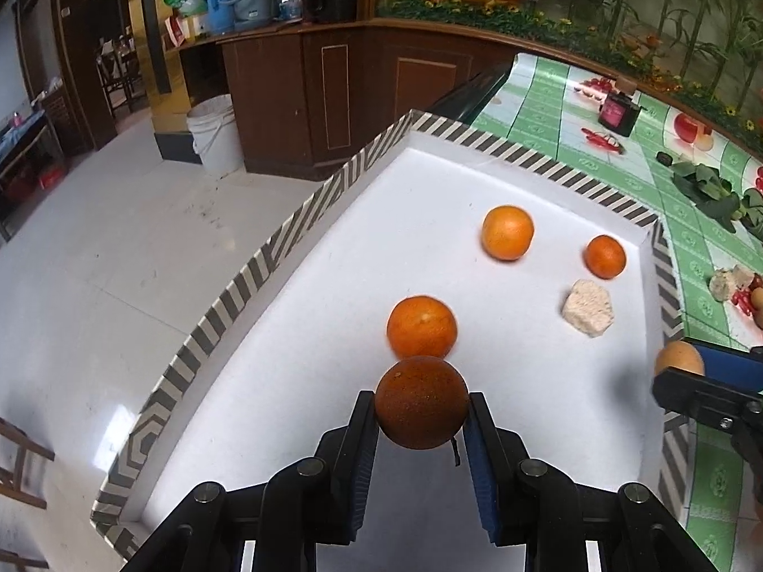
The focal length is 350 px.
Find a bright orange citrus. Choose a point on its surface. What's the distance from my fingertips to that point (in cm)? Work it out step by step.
Where the fingertips would meet: at (419, 411), depth ≈ 13.1 cm
Bright orange citrus: at (422, 328), depth ≈ 15.0 cm
Forward = object depth - fingertip depth = 15.0 - 13.1 = 1.9 cm
Right of the fingertips ≈ 0.2 cm
Down from the fingertips ≈ -3.2 cm
Total distance = √(forward² + right² + down²) = √(1.9² + 0.2² + (-3.2)²) = 3.7 cm
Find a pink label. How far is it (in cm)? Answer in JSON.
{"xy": [618, 111], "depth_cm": 38.3}
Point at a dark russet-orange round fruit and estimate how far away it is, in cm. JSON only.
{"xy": [422, 402], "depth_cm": 10.3}
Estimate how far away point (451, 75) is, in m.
1.058
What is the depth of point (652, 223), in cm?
23.2
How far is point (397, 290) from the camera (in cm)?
19.0
